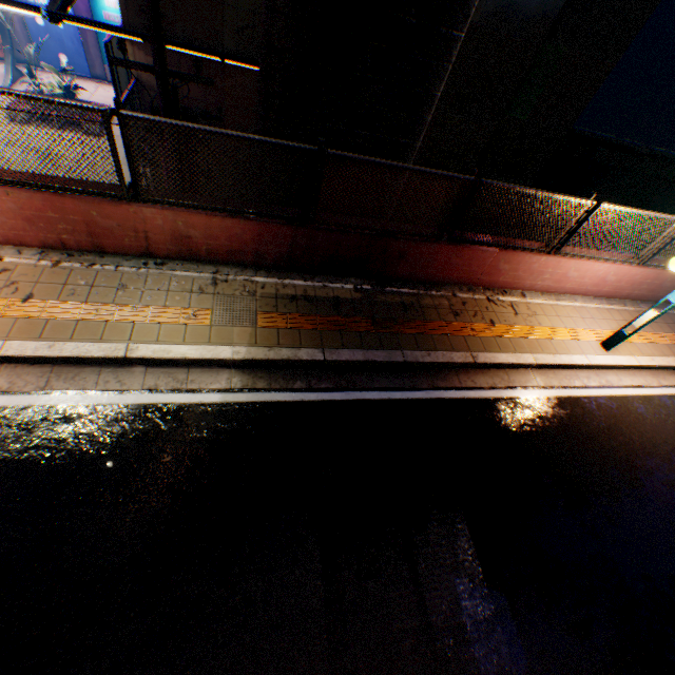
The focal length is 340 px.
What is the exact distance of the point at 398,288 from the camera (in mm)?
6789

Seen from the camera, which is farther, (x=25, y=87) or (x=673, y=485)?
(x=25, y=87)

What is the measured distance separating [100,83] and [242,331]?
26802 millimetres

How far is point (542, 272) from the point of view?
734 centimetres

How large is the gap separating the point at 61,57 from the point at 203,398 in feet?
91.7

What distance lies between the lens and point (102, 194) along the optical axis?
15.4 feet

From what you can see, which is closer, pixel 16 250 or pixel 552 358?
pixel 16 250

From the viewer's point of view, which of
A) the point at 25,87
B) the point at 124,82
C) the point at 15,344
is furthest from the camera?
the point at 25,87

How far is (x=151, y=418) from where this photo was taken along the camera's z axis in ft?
14.2

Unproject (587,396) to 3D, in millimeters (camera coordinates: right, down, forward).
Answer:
(4839, 1131, 6520)

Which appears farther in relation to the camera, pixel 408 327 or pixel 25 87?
pixel 25 87

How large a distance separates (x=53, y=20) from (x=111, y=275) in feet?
35.1

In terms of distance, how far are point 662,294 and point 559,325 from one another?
3891 mm

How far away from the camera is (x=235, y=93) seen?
13258mm

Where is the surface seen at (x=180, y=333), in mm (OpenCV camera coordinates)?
(-2299, -54, 4953)

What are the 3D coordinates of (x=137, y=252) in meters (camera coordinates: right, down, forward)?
(-3.28, -1.39, 5.53)

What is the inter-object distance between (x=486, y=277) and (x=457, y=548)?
5.22 metres

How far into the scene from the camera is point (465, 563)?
4180 millimetres

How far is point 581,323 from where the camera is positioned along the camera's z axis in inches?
299

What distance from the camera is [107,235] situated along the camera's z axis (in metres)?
5.21

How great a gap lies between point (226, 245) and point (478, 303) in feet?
16.8

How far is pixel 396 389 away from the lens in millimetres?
5527

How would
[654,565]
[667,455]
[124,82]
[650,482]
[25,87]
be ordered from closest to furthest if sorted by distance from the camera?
1. [654,565]
2. [650,482]
3. [667,455]
4. [124,82]
5. [25,87]
